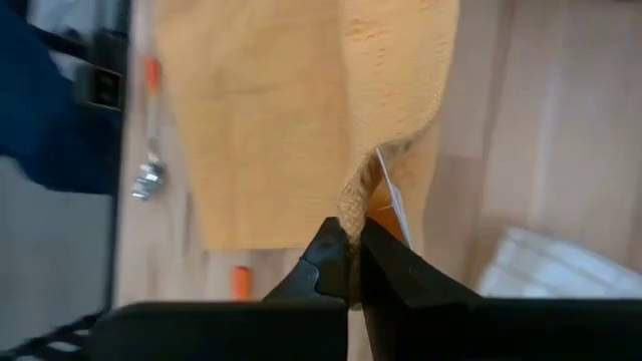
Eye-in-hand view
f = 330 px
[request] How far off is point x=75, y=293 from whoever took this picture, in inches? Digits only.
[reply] 52.4
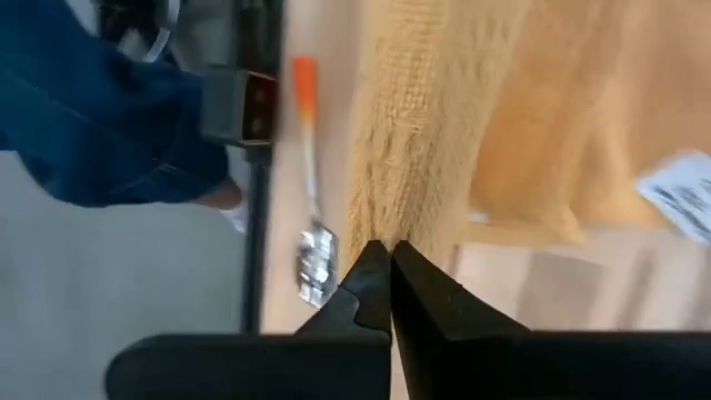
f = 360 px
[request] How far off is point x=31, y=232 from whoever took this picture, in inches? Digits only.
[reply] 49.1
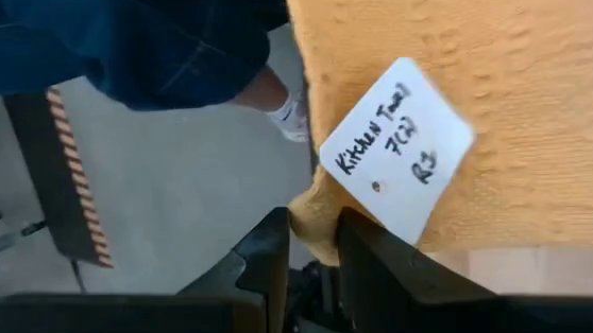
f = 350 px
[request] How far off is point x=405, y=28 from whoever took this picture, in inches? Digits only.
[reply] 5.6
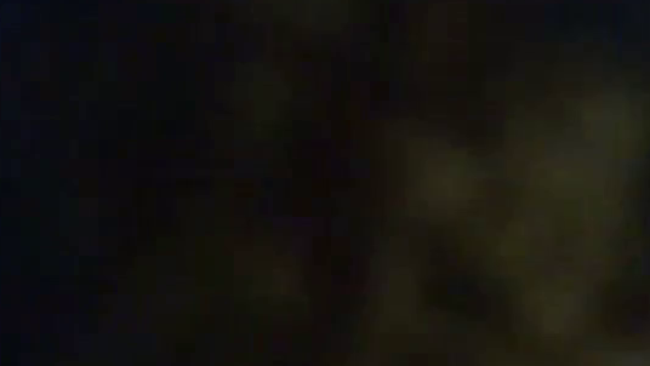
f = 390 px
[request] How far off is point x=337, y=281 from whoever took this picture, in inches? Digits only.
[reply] 1.4
